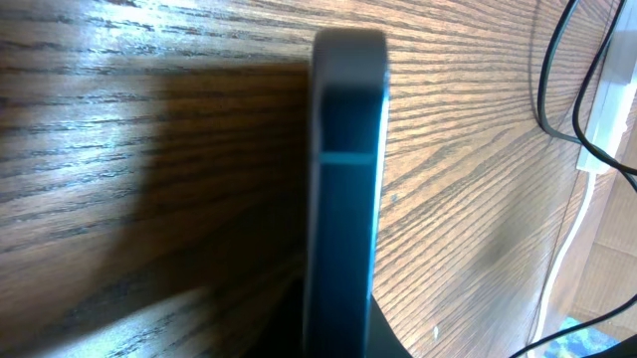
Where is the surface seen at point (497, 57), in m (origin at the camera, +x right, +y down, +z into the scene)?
(0.098, -0.068, 0.177)

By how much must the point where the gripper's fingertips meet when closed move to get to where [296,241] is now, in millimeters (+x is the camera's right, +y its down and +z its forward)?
(-7, -12, 17)

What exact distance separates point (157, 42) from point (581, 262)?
87.4 centimetres

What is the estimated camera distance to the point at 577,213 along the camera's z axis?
0.46 meters

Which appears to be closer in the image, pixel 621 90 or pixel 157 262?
pixel 157 262

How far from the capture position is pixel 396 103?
129mm

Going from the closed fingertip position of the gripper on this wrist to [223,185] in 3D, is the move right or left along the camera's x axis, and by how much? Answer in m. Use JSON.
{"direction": "left", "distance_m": 0.025}

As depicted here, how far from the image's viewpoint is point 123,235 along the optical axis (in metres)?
0.07

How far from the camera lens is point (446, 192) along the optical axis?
0.18 m

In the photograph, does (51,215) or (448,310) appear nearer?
(51,215)

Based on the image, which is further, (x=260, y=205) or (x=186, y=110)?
(x=260, y=205)

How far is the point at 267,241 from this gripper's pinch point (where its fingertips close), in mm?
23

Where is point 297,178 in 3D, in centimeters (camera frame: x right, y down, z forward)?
(-0.7, 0.0, 10.5)

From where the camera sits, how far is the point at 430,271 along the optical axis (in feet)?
0.63

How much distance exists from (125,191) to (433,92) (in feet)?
0.41

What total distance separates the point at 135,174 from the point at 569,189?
0.48 m

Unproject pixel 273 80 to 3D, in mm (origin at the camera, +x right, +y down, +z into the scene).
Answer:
(-13, -28, 90)

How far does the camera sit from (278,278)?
0.11m

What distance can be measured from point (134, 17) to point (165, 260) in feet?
0.19

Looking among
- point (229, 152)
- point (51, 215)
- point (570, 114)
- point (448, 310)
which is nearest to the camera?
point (51, 215)

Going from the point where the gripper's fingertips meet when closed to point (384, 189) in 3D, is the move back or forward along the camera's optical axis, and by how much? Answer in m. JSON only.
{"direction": "forward", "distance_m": 0.044}

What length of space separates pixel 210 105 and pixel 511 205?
26.0 cm

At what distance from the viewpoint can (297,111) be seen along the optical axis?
0.10m

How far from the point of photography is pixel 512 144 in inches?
8.90

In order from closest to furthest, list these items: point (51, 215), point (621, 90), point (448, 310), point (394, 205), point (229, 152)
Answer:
point (51, 215), point (229, 152), point (394, 205), point (448, 310), point (621, 90)

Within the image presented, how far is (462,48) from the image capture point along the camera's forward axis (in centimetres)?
15.1
